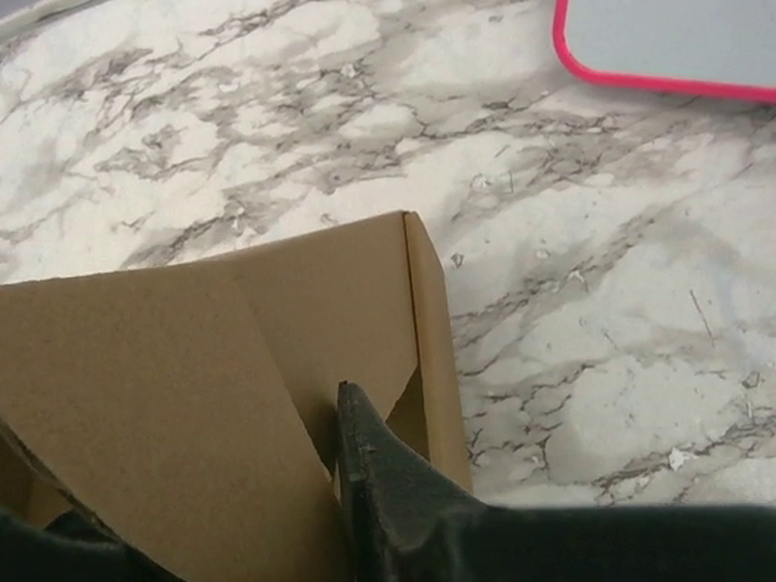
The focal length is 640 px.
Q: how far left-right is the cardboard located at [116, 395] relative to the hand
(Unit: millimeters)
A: 20 millimetres to the left.
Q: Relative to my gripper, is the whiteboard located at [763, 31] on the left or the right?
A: Right.
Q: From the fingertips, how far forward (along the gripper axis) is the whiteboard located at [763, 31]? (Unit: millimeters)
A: 176 millimetres.
